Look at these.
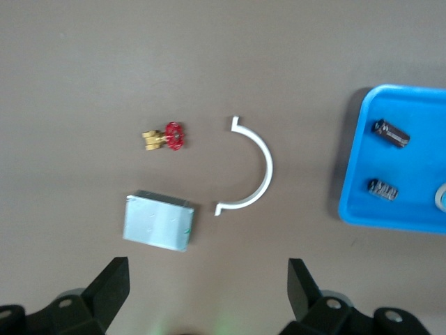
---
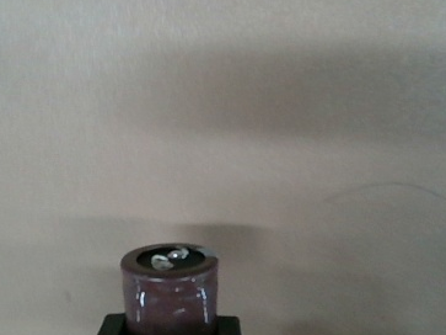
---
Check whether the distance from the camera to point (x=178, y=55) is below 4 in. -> no
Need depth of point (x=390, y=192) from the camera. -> Roughly 7.1 in.
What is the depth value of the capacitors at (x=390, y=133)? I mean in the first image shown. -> I'd estimate 18.8 in.
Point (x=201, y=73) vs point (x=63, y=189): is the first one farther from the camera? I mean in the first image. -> no
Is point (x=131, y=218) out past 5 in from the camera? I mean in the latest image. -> yes
